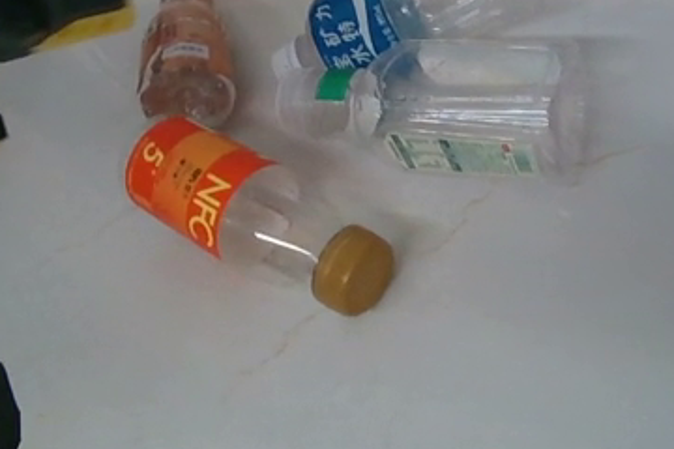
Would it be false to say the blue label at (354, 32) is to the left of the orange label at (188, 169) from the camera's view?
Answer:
yes
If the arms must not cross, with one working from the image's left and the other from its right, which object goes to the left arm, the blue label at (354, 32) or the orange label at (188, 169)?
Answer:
the orange label
